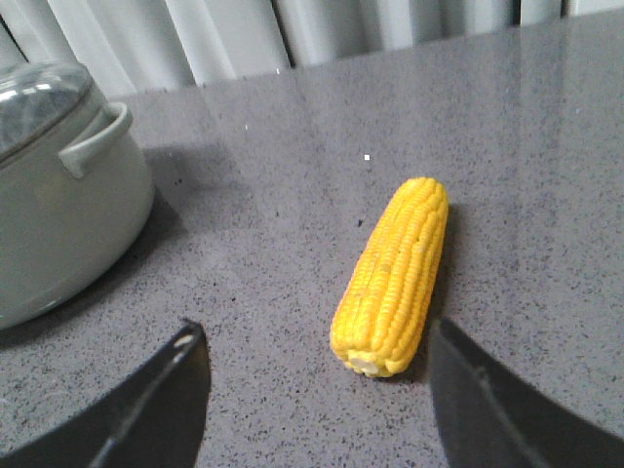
Q: is the corn @ (377, 324) thinner than 8 centimeters across
A: Yes
B: No
A: A
Q: In three-dimensional space, how far apart are the corn @ (377, 324) and the pot @ (76, 185)?
A: 47.1 centimeters
B: 25.4 centimeters
A: B
Q: Which is at a greater distance from the camera, the pot @ (76, 185) or the corn @ (377, 324)?
A: the corn
B: the pot
A: B
